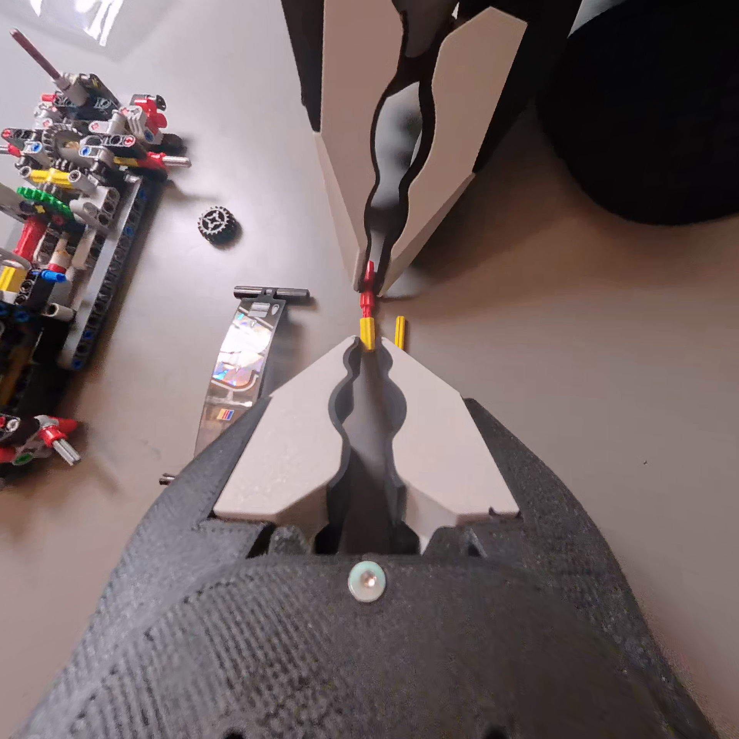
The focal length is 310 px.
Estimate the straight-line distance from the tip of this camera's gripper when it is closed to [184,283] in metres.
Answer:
0.11

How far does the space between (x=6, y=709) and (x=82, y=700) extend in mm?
190

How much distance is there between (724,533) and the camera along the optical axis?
0.12 metres

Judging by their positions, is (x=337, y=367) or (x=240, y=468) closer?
(x=240, y=468)

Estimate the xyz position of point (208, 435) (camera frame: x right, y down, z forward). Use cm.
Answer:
(-6.9, 2.8, 13.2)

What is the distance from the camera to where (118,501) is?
15.3 cm

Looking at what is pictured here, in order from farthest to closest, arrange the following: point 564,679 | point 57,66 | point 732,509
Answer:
point 57,66 → point 732,509 → point 564,679

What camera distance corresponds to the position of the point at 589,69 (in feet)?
0.52

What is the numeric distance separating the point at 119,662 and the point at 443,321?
14.9 cm

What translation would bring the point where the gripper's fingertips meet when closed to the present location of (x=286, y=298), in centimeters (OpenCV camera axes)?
(-4.4, -2.3, 1.1)

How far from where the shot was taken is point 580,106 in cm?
15.6

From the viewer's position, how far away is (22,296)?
152 millimetres

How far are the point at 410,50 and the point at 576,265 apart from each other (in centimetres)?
11.8

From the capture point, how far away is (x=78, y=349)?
164mm

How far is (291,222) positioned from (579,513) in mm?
184

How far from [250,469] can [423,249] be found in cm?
13.9

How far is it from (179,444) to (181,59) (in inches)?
10.33

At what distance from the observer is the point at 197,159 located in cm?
19.5

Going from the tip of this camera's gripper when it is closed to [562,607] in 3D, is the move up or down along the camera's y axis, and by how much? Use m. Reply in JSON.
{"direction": "down", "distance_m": 0.051}

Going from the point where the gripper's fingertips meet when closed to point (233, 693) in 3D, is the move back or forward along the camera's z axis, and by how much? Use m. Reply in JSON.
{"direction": "back", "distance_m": 0.113}

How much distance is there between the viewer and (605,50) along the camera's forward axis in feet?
0.52

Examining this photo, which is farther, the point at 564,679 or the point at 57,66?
the point at 57,66

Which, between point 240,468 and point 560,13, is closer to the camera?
point 240,468

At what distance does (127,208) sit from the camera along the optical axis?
17.8 centimetres

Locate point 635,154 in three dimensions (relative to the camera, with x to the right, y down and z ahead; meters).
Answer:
(0.125, -0.101, 0.145)

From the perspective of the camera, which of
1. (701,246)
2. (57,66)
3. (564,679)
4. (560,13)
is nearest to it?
(564,679)

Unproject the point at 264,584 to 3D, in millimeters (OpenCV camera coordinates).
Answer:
(-17, 34, 50)
